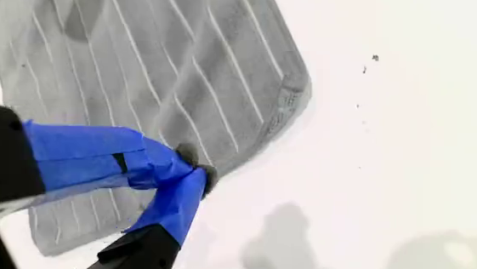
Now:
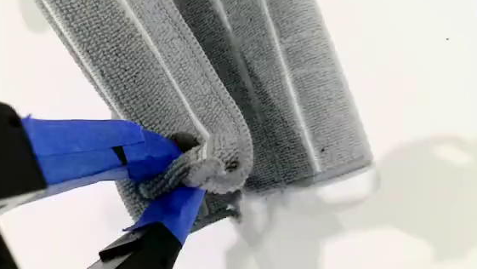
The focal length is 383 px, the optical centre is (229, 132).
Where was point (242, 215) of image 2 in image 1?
hidden
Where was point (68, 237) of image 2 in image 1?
[17, 228]
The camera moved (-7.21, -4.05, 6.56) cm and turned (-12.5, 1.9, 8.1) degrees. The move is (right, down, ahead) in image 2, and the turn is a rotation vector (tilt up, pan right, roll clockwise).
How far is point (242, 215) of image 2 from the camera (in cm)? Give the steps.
In image 1: hidden, so can't triangulate
Depth ≈ 21.6 cm
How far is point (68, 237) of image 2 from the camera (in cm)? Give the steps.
In image 1: (17, 228)
Lens distortion: small
Corrected for the turn = (17, 228) rotated by (12.5, -1.9, -8.1) degrees = (18, 173)
Shift in y = 173 - 237 = -64 px
Pixels from centre = 173 - 132 = 41 px
Depth = (focal length * move down - pixels from centre * move ahead) / shift = (383 * (-4.05) - 41 * 6.56) / (-64) = (-1551.15 - 268.96) / (-64) = -1820.11 / (-64) = 28.4 cm
